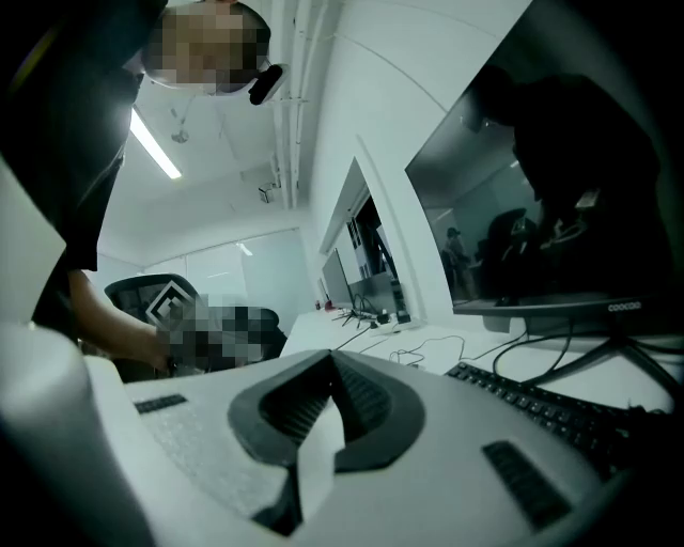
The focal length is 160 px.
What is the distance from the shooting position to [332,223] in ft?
6.054

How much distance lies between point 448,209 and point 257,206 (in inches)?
126.51

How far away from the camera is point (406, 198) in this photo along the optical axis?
2.091ft

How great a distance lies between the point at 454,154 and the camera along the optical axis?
0.209 metres

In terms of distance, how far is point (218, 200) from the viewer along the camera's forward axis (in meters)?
2.587

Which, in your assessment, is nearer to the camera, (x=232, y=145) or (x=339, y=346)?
(x=339, y=346)

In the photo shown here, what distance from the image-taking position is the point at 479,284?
0.236 m

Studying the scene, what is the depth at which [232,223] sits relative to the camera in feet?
8.602

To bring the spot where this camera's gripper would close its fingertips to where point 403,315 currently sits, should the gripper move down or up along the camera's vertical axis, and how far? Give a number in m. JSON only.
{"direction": "down", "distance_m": 0.104}

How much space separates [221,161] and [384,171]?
2971 mm

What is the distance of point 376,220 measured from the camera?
140.6 centimetres

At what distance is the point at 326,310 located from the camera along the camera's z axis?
1872 millimetres

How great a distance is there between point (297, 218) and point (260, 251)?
909 millimetres

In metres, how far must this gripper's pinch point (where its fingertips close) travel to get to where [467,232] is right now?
0.302

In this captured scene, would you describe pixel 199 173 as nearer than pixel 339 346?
No

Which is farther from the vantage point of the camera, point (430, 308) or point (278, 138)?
point (278, 138)

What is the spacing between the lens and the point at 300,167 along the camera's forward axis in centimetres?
225.9

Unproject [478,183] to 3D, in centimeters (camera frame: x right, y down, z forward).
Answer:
(22.5, -14.5, 19.0)

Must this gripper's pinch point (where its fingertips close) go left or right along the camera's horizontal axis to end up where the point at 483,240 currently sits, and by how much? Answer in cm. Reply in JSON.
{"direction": "right", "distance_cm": 24.9}

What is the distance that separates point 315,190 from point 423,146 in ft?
6.948

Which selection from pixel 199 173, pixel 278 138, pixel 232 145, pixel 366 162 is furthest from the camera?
pixel 199 173

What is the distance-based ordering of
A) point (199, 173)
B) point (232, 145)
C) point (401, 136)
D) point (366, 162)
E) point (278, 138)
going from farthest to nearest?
point (199, 173) > point (232, 145) > point (278, 138) > point (366, 162) > point (401, 136)

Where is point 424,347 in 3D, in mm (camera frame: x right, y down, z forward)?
(248, 209, 404)

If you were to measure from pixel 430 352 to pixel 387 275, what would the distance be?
1.429 feet

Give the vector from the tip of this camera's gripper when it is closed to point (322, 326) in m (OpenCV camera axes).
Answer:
(-0.101, 0.330, 1.042)

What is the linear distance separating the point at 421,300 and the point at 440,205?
20.43 inches

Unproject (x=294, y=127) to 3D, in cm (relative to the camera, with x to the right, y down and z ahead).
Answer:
(-45.1, -155.6, 134.8)
